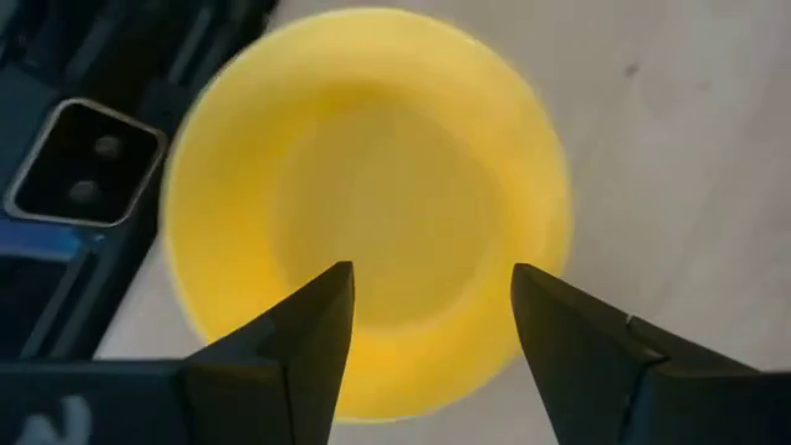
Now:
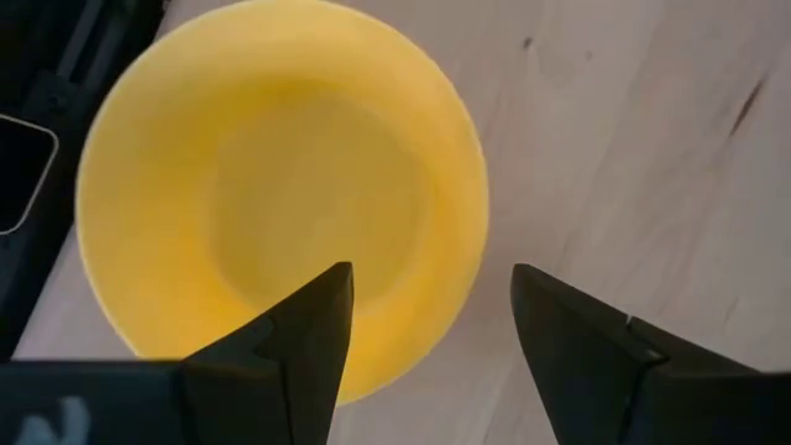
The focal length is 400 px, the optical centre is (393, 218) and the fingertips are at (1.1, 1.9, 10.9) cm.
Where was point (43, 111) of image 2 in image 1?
[156, 115]
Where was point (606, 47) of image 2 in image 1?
[719, 77]
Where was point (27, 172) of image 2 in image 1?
[134, 171]
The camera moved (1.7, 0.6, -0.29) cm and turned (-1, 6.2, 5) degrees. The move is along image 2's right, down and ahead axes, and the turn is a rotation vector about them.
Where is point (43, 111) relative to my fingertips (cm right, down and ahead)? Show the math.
In image 1: (156, 115)
Lens distortion: small
With the camera's turn undone = (156, 115) rotated by (1, -6.2, -5) degrees = (83, 124)
Disparity in x = 83 - 43 = 40 px
Pixels from centre = 83 - 393 = -310 px
Depth = (focal length · move right - pixels from centre · move ahead) / disparity = (400 · 1.7 - (-310) · (-0.29)) / 40 = (680 - 89.9) / 40 = 590.1 / 40 = 14.8 cm
Right of the camera ≈ -13.1 cm
Down from the camera ≈ -4.0 cm
From the fingertips = (right, down, depth) - fingertips = (-13.1, -4.0, 14.8) - (1.1, 1.9, 10.9) = (-14.2, -5.9, 3.9) cm
Between the fingers? no
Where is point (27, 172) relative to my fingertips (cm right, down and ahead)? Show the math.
In image 1: (134, 171)
Lens distortion: small
With the camera's turn undone = (134, 171) rotated by (1, -6.2, -5) degrees = (63, 186)
Disparity in x = 63 - 27 = 36 px
Pixels from centre = 63 - 393 = -330 px
Depth = (focal length · move right - pixels from centre · move ahead) / disparity = (400 · 1.7 - (-330) · (-0.29)) / 36 = (680 - 95.7) / 36 = 584.3 / 36 = 16.2 cm
Right of the camera ≈ -15.0 cm
Down from the camera ≈ -1.9 cm
From the fingertips = (right, down, depth) - fingertips = (-15.0, -1.9, 16.2) - (1.1, 1.9, 10.9) = (-16.1, -3.8, 5.3) cm
Between the fingers? no
